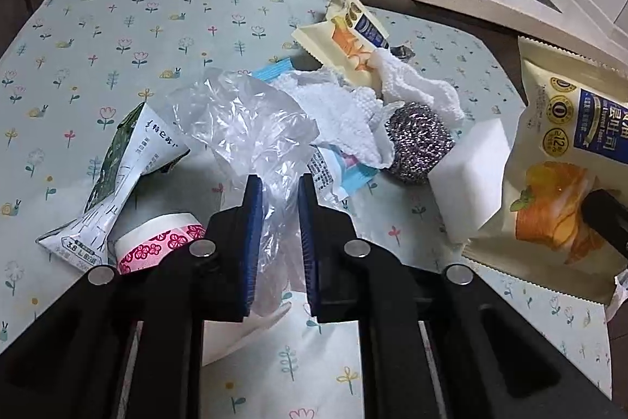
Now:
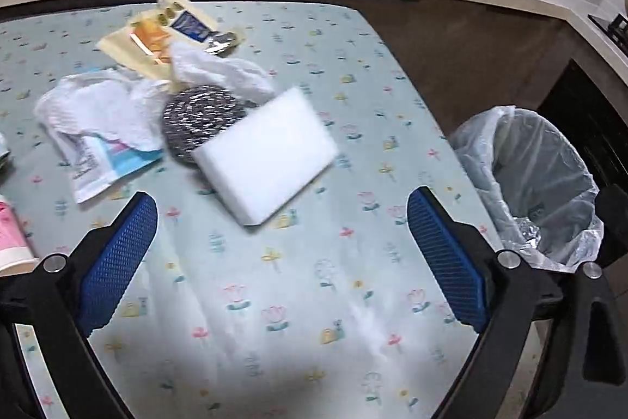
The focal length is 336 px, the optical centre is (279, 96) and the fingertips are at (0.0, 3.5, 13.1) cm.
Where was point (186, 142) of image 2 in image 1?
[414, 162]
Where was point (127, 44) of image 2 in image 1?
[328, 43]
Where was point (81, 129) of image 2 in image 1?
[321, 140]
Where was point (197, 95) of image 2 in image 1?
[415, 113]
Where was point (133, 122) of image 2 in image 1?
[364, 135]
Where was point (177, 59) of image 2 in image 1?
[392, 71]
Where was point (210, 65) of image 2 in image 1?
[421, 83]
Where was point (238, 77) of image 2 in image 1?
[442, 99]
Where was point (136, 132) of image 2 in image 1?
[367, 146]
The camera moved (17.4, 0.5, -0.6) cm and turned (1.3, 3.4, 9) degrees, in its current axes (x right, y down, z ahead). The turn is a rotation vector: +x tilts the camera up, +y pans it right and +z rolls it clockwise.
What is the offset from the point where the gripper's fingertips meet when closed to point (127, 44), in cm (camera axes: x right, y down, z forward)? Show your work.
In image 1: (328, 43)
Lens distortion: too large to triangulate
Depth by eye ~ 31.5 cm
Right of the camera ~ -15.6 cm
Down from the camera ~ -5.3 cm
From the fingertips = (right, down, depth) - fingertips = (-15.6, -5.3, 31.5) - (0.0, 3.5, 13.1) = (-15.6, -8.8, 18.4) cm
Would the fingertips close on that exact spot? no
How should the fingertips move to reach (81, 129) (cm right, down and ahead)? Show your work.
In image 1: (321, 140)
Lens distortion: too large to triangulate
Depth by eye ~ 23.1 cm
Right of the camera ~ -15.6 cm
Down from the camera ~ 2.6 cm
From the fingertips = (right, down, depth) - fingertips = (-15.6, 2.6, 23.1) - (0.0, 3.5, 13.1) = (-15.6, -0.9, 10.0) cm
Would the fingertips close on that exact spot? no
